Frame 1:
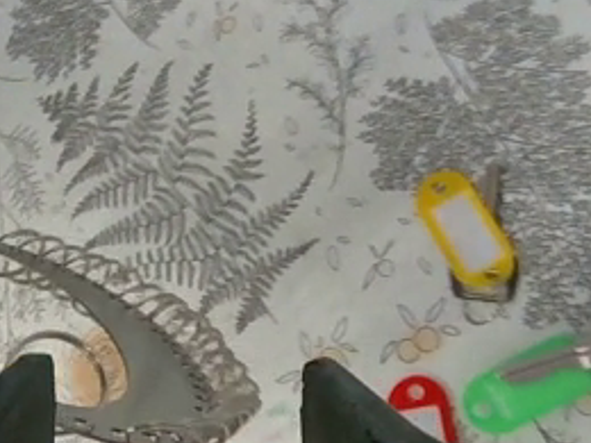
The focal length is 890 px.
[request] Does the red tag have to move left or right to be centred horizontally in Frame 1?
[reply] left
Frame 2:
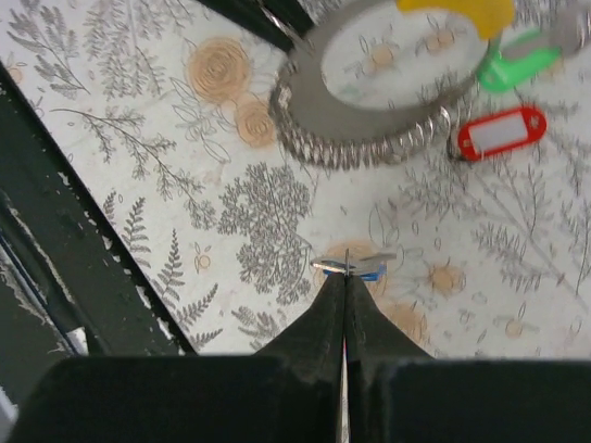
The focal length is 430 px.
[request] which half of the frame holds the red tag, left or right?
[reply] right
